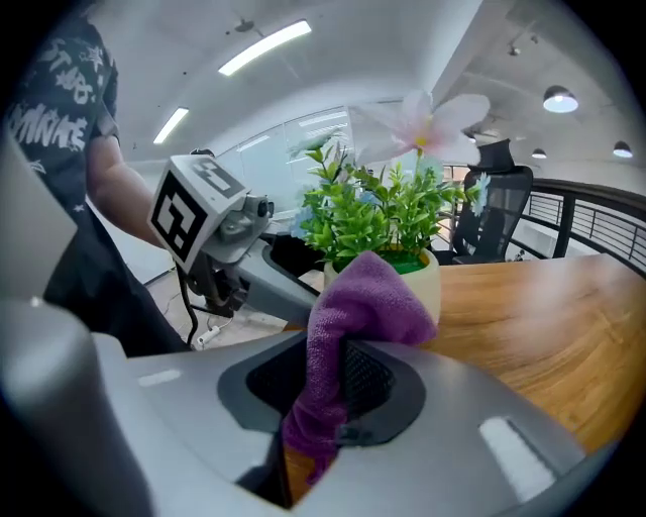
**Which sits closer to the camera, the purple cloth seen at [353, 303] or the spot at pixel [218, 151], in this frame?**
purple cloth seen at [353, 303]

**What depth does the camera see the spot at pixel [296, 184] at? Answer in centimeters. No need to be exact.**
252

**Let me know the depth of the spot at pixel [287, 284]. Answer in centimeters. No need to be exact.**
11

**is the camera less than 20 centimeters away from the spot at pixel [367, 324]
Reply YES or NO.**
YES

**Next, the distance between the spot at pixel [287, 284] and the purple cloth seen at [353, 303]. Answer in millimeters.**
52

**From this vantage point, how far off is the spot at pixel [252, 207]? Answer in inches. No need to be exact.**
6

